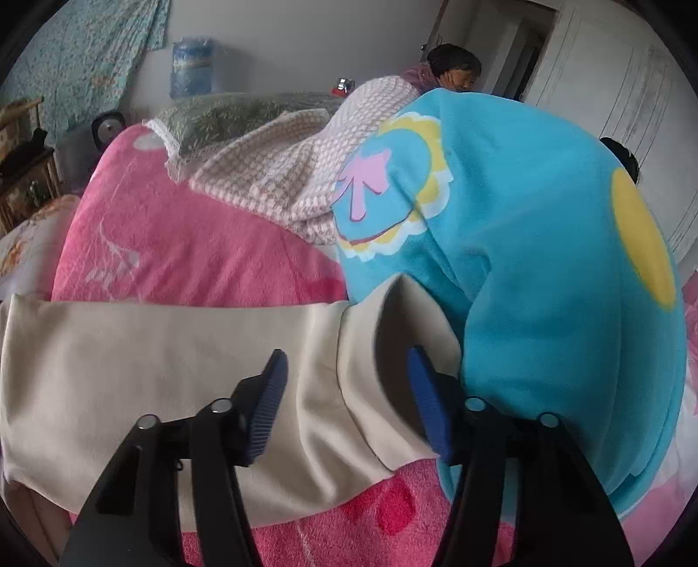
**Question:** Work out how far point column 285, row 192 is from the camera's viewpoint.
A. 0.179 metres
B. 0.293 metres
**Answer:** B. 0.293 metres

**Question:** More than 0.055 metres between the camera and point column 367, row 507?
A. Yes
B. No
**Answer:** A. Yes

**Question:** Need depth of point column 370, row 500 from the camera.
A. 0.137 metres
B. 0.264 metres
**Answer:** A. 0.137 metres

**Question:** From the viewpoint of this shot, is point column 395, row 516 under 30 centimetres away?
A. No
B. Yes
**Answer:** B. Yes

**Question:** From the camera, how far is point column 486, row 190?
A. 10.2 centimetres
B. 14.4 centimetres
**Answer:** A. 10.2 centimetres

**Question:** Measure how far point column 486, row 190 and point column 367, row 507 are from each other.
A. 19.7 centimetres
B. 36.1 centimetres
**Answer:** A. 19.7 centimetres

